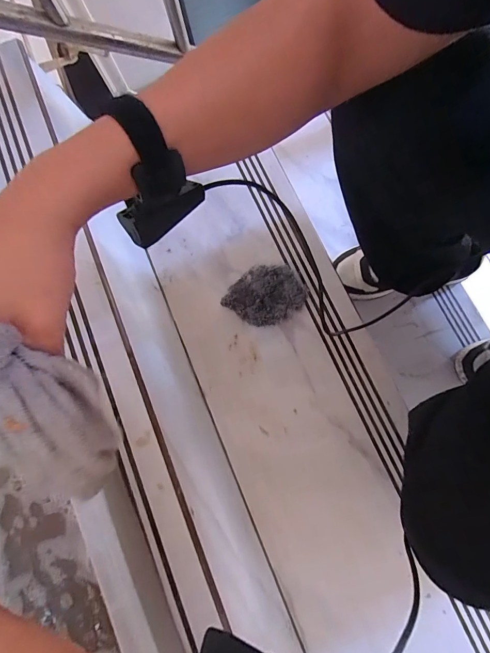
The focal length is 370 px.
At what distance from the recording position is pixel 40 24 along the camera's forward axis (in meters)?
0.409

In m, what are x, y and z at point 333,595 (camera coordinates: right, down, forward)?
(0.120, 0.348, 0.511)

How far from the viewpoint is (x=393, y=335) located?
739 mm

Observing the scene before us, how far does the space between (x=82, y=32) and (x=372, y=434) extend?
64.1cm

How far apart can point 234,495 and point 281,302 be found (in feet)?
0.894

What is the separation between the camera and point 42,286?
235 millimetres

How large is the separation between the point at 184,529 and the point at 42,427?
194 mm

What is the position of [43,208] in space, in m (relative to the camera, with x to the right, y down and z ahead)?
(-0.118, -0.071, 0.223)

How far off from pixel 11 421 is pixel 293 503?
0.416m

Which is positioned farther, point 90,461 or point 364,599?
point 364,599

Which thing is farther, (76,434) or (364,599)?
(364,599)

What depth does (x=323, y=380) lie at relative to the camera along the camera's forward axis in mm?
559

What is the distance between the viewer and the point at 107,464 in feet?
0.781

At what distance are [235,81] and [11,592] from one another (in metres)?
0.428

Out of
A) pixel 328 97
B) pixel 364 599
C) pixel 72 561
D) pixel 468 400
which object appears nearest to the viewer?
pixel 328 97

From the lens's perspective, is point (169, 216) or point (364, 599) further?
point (364, 599)

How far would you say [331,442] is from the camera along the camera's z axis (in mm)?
541

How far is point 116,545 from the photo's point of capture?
0.302 meters

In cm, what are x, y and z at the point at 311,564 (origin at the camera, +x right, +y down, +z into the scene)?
(9.2, 31.5, 52.2)

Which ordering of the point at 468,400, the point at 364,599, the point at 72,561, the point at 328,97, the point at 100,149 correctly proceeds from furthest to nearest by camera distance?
the point at 364,599 → the point at 468,400 → the point at 72,561 → the point at 328,97 → the point at 100,149

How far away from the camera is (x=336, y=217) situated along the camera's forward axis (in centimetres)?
77.9

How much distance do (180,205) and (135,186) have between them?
0.055 meters

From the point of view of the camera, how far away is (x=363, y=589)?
50.9cm
